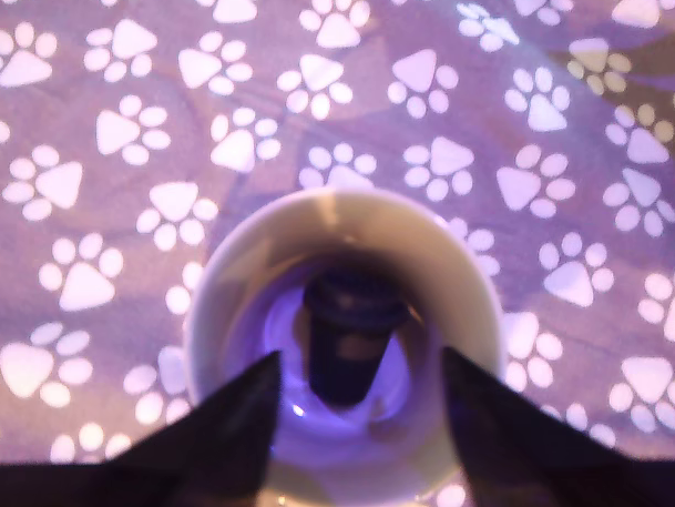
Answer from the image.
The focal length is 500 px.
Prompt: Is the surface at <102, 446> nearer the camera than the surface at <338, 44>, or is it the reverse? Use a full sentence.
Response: Between the surface at <102, 446> and the surface at <338, 44>, the lens is nearest to the surface at <102, 446>.

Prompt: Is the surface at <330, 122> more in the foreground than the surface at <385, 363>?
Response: no

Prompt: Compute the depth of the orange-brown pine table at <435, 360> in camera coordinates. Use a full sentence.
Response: I can't spot any orange-brown pine table.

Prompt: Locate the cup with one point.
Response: <336, 223>

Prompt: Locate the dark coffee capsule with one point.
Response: <351, 333>

